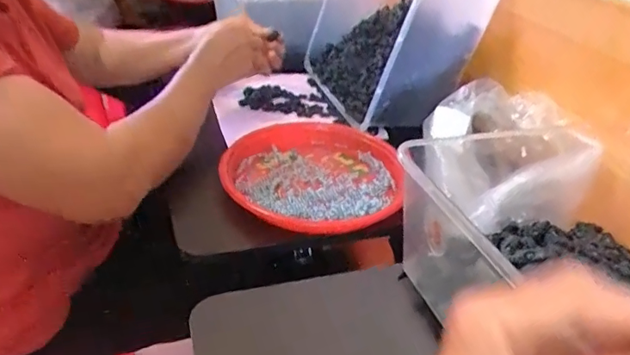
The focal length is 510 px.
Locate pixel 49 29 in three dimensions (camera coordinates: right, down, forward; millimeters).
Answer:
(-402, -223, 780)

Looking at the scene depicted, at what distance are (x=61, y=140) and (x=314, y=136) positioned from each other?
341 mm

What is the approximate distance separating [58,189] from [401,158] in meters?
0.50

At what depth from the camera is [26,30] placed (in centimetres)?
72.1

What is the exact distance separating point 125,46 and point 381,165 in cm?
63.3

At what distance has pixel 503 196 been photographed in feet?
1.86

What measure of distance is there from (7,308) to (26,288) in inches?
1.57

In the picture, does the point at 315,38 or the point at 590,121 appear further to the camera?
the point at 315,38

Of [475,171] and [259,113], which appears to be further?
[259,113]

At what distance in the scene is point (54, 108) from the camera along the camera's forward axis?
0.57m

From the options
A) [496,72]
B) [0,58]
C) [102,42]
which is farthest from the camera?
[102,42]

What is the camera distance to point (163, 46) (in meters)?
0.91

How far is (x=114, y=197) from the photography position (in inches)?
28.76

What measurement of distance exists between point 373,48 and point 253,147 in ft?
1.17

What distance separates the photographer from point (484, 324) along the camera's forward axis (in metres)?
0.22

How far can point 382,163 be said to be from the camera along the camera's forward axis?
28.97 inches

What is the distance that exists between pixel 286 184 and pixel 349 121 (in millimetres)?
209

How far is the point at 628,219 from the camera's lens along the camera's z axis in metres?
0.59

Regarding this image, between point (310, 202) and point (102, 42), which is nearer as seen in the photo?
point (310, 202)

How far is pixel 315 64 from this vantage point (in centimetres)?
104.8

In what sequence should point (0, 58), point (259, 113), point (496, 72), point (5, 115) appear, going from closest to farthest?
point (0, 58)
point (5, 115)
point (496, 72)
point (259, 113)

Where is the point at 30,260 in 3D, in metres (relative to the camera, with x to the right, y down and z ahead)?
(-0.321, 0.094, 0.580)

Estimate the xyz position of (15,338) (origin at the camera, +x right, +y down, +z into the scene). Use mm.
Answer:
(-376, 201, 646)
